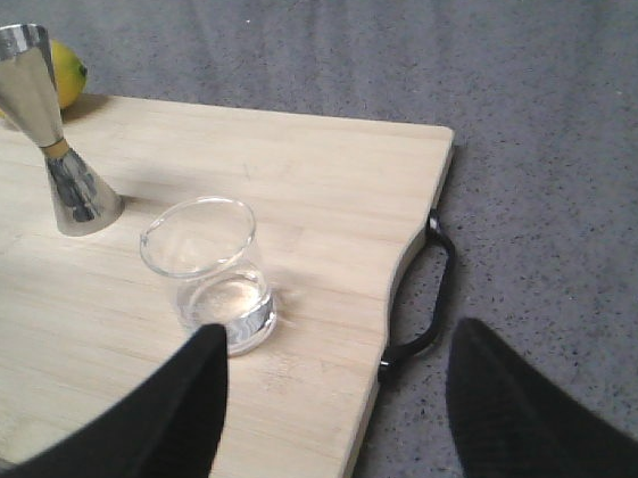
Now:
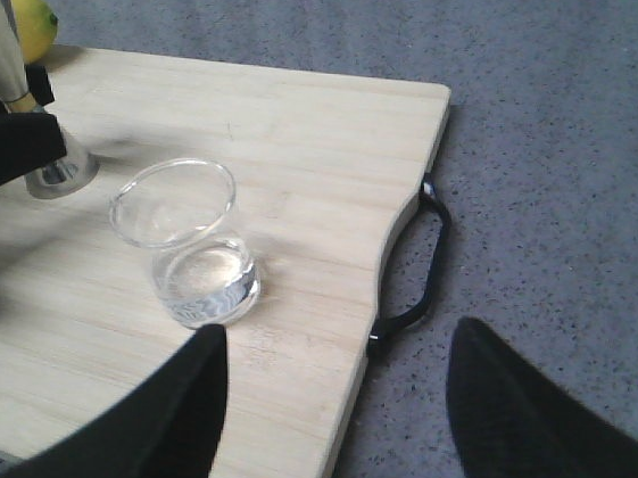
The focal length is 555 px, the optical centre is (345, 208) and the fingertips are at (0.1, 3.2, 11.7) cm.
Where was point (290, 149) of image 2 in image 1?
[304, 188]
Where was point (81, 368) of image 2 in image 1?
[108, 393]
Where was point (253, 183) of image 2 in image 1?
[269, 220]
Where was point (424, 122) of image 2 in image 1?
[429, 162]
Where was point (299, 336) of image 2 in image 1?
[314, 362]
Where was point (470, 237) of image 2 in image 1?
[474, 269]
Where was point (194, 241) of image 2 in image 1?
[215, 272]
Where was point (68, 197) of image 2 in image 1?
[96, 234]
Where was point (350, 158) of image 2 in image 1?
[360, 196]
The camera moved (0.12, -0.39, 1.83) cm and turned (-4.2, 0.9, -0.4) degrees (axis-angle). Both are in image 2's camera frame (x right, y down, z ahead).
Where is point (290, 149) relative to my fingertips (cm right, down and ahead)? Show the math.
In image 1: (304, 188)
Lens distortion: small
Corrected for the turn = (304, 188) rotated by (4.2, -0.9, 0.4) degrees = (295, 147)
Disparity in x = 295 - 290 = 5 px, too small to triangulate
Estimated depth ≈ 32.8 cm
Right of the camera = (x - centre x) × depth / focal length = (290 - 345) × 32.8 / 555 = -3.3 cm
Down from the camera = (y - centre y) × depth / focal length = (149 - 208) × 32.8 / 555 = -3.5 cm
From the fingertips = (right, down, depth) - fingertips = (-3.3, -3.5, 32.8) - (0.1, 3.2, 11.7) = (-3.4, -6.7, 21.1) cm
Between the fingers? no
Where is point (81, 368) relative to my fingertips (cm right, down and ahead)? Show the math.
In image 1: (108, 393)
Lens distortion: small
Corrected for the turn = (108, 393) rotated by (4.2, -0.9, 0.4) degrees = (102, 348)
Disparity in x = 102 - 81 = 21 px
Pixels from centre = 102 - 345 = -243 px
Depth = (focal length × move right - pixels from centre × move ahead) / disparity = (555 × 0.12 - (-243) × 1.83) / 21 = (66.6 - (-444.69)) / 21 = 511.29 / 21 = 24.3 cm
Right of the camera ≈ -11.5 cm
Down from the camera ≈ 6.9 cm
From the fingertips = (right, down, depth) - fingertips = (-11.5, 6.9, 24.3) - (0.1, 3.2, 11.7) = (-11.6, 3.7, 12.6) cm
Between the fingers? no
